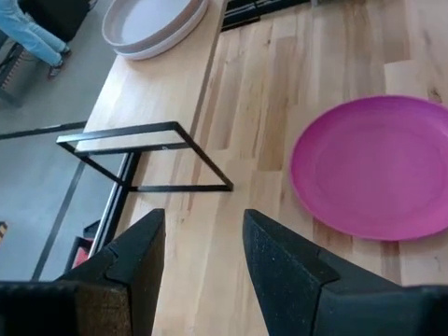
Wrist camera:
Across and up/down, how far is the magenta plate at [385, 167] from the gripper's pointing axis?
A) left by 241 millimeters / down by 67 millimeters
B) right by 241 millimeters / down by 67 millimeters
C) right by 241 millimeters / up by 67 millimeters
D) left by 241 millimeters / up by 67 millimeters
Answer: B)
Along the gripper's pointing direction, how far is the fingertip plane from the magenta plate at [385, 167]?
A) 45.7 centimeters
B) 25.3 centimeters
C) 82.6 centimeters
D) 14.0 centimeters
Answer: B)
